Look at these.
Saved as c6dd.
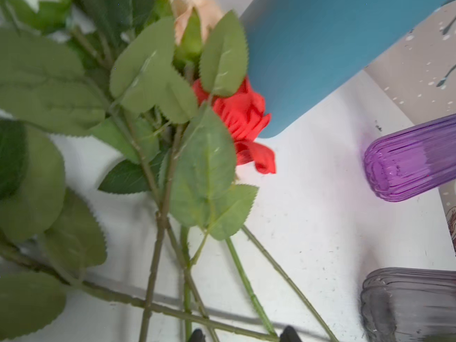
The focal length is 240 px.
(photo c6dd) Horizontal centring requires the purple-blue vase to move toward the left.
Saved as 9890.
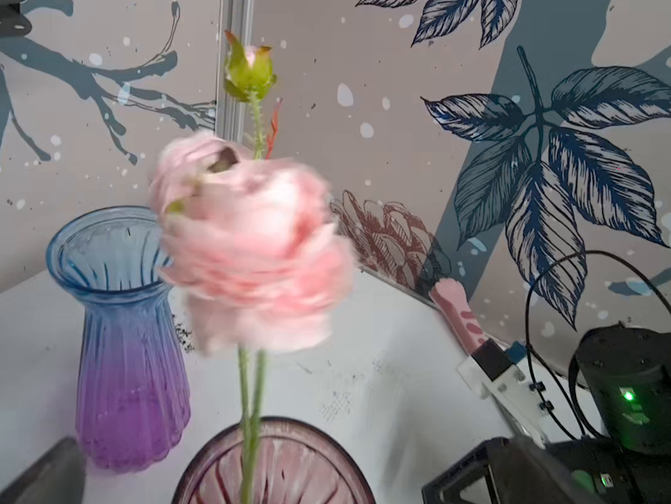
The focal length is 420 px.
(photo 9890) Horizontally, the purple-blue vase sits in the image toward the left.
